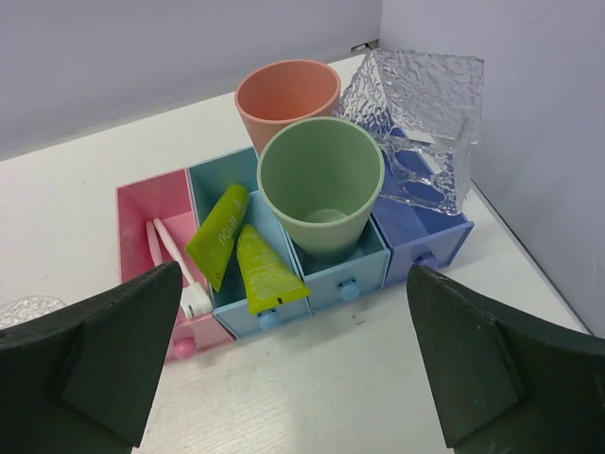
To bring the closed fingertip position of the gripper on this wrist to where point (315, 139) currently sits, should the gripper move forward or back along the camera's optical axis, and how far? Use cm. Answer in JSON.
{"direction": "forward", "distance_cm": 13.7}

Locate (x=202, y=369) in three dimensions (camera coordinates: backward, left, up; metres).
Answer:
(-0.339, 0.089, -0.131)

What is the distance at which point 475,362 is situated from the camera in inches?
3.64

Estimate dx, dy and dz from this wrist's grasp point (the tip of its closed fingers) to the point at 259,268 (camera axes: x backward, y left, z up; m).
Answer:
(-0.149, 0.030, -0.015)

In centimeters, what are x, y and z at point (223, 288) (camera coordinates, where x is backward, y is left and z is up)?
(-33.4, 6.9, -5.6)

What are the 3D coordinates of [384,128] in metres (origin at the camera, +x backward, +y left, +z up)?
(-0.364, -0.082, 0.096)

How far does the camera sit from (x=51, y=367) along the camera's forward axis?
2.79 inches

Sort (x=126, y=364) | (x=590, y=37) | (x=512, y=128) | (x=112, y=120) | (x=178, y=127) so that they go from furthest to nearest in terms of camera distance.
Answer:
(x=112, y=120)
(x=178, y=127)
(x=512, y=128)
(x=590, y=37)
(x=126, y=364)

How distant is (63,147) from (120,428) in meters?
0.53

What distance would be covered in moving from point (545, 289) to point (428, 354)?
0.965ft

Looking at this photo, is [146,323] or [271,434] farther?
[271,434]

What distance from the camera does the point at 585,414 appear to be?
5.9 centimetres

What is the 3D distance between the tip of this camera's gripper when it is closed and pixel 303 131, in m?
0.16

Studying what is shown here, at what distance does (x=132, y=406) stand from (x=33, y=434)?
39 millimetres

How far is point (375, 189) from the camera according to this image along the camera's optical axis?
240mm

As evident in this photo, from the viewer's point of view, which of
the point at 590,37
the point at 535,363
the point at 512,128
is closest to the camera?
the point at 535,363

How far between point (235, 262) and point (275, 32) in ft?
1.22

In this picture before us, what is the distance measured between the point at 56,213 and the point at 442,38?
1.716 ft

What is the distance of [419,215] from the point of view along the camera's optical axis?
1.305ft

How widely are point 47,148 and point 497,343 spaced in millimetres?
608

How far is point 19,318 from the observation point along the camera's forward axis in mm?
382

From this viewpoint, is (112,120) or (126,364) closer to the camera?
(126,364)

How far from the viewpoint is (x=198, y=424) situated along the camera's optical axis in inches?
12.38

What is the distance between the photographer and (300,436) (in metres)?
0.30

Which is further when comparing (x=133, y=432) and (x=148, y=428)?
(x=148, y=428)

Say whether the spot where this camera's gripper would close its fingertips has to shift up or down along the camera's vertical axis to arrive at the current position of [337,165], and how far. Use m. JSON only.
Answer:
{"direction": "up", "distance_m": 0.069}

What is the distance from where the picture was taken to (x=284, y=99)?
35.4 centimetres
